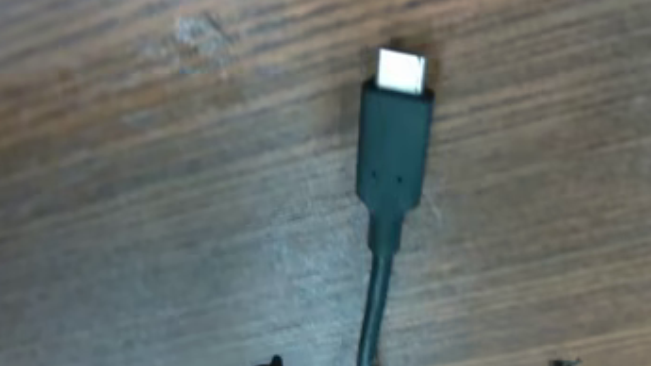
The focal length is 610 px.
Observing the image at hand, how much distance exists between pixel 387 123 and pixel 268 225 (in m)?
0.036

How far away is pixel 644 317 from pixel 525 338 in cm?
2.6

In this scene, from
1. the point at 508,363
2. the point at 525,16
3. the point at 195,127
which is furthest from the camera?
the point at 508,363

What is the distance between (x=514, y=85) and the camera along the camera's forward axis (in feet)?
0.330

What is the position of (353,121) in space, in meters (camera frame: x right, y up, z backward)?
(0.005, 0.011, -0.110)

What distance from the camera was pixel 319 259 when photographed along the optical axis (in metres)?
0.128

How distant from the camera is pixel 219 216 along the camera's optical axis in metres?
0.126

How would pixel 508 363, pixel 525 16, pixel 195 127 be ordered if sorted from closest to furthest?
1. pixel 525 16
2. pixel 195 127
3. pixel 508 363

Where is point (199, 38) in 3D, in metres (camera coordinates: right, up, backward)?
(-0.021, 0.024, -0.106)

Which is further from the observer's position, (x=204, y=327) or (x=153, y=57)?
(x=204, y=327)

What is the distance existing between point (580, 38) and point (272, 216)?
0.218 ft

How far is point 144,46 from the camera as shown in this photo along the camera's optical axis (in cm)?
10.8

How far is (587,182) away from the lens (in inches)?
4.27

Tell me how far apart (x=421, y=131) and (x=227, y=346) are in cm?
7.4

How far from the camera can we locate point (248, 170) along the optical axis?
11.9 cm

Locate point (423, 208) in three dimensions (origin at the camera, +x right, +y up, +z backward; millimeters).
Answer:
(19, -5, -117)

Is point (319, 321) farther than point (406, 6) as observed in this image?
Yes

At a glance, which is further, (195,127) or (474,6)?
(195,127)

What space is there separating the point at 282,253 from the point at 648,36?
8.1 cm

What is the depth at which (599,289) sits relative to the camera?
122 millimetres

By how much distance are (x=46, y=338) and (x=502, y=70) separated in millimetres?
122

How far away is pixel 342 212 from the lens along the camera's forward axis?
121 millimetres

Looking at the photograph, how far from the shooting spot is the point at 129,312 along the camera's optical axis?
0.476 ft
